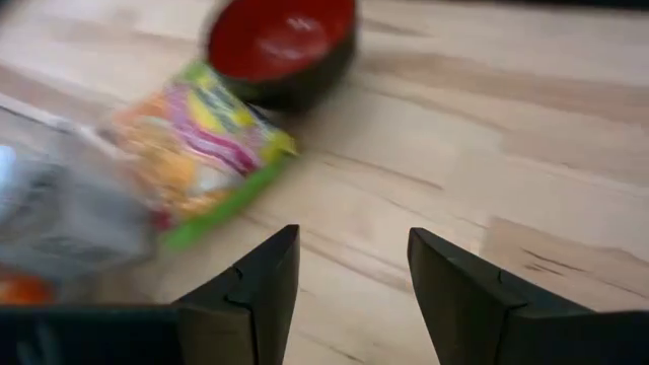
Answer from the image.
**Question:** What's the distance from my viewpoint to the ramen packet at pixel (208, 152), in centimetres? Return JSON.
**Answer:** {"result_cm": 23.1}

**Question:** does the gripper's pointing line pass within 4 centimetres of the ramen packet at pixel (208, 152)
Return JSON.
**Answer:** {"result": false}

